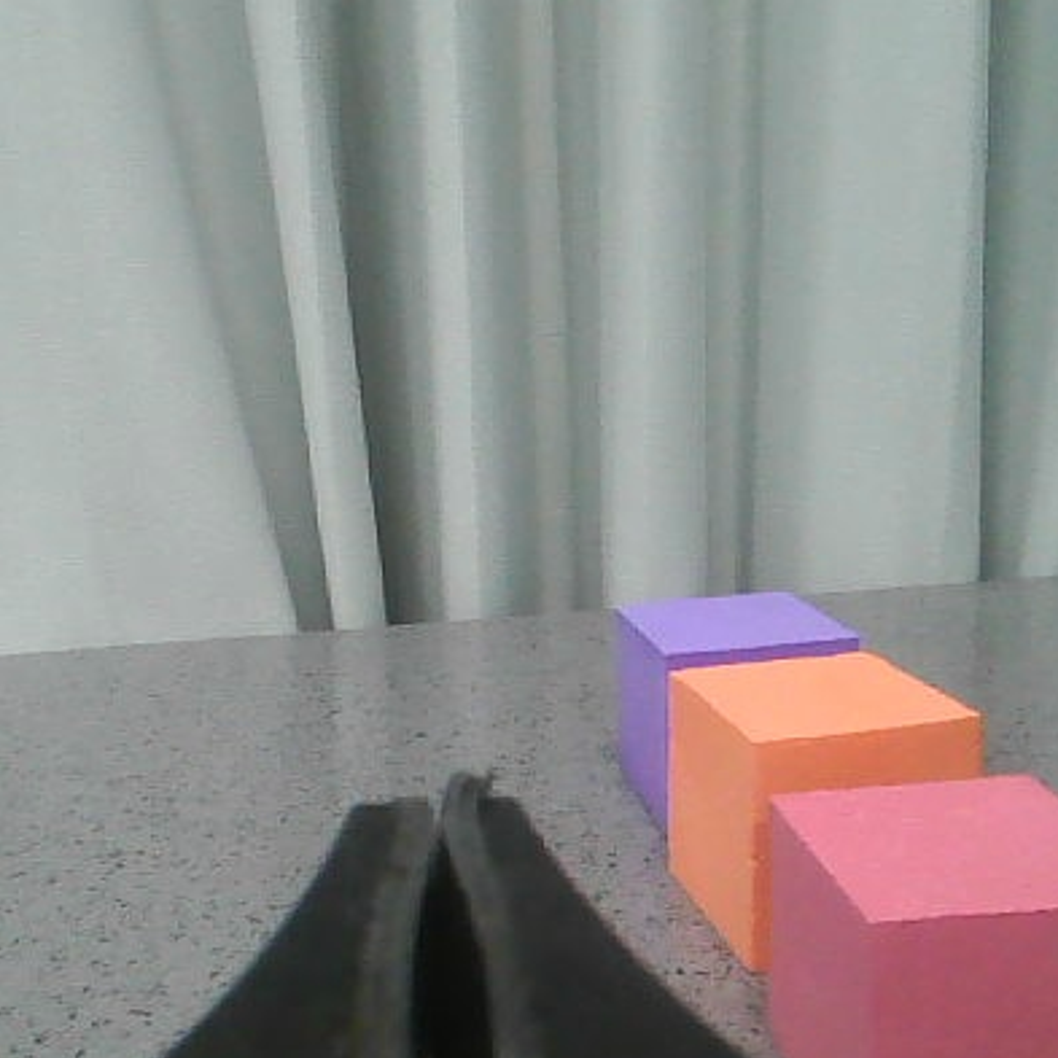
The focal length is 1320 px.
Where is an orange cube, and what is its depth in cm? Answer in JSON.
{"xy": [771, 728], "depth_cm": 32.3}
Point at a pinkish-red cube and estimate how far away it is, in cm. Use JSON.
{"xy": [981, 975], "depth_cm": 23.9}
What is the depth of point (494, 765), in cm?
47.4
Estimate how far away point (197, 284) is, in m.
0.621
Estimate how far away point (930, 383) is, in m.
0.658
